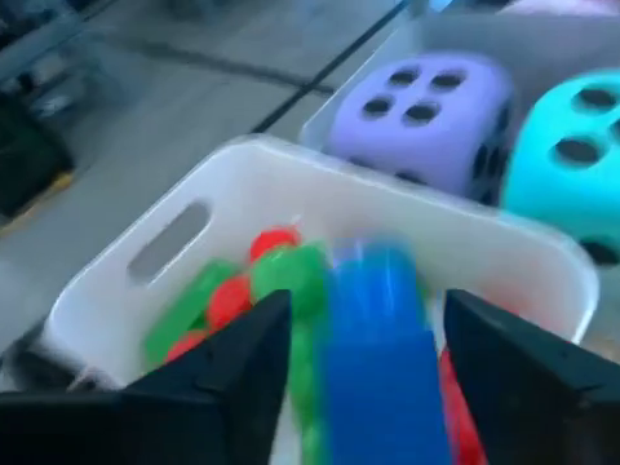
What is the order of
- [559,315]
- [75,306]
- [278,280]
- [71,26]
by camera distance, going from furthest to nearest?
1. [71,26]
2. [75,306]
3. [278,280]
4. [559,315]

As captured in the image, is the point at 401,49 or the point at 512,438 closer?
the point at 512,438

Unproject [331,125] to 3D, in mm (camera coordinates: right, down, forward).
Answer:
(12, -57, 223)

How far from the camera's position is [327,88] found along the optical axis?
2.02 meters

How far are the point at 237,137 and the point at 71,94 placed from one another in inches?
65.66

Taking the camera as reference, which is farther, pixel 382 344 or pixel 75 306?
pixel 75 306

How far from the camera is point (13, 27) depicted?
245.4cm

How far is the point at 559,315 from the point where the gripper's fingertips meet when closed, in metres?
0.08

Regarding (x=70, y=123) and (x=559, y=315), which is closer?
(x=559, y=315)

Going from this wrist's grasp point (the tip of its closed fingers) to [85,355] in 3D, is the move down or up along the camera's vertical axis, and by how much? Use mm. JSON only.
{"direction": "down", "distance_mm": 36}

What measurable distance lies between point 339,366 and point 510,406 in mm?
40

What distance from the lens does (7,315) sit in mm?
1721

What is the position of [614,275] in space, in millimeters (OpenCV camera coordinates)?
(116, 17, 151)

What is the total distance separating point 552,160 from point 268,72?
2.36m

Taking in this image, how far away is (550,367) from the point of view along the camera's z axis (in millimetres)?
63

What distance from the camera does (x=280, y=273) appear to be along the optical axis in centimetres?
17.3

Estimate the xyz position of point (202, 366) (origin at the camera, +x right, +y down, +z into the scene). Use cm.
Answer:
(-1.7, 2.1, 6.7)

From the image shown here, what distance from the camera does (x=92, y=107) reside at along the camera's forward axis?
109.47 inches

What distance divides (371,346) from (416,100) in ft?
0.47

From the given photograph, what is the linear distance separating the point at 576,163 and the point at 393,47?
0.15 metres

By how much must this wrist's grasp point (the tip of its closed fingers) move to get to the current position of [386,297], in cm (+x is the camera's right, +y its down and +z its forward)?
(0.4, -0.2, 0.5)

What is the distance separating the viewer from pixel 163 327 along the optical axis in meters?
0.22

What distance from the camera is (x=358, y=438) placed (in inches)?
3.86

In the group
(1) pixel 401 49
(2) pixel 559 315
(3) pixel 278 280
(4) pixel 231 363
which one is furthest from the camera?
(1) pixel 401 49

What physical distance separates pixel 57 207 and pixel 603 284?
2.41 m

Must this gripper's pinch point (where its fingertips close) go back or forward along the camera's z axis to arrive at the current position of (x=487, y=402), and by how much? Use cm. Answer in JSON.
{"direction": "back", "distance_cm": 2.8}

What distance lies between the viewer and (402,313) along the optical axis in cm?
10.8
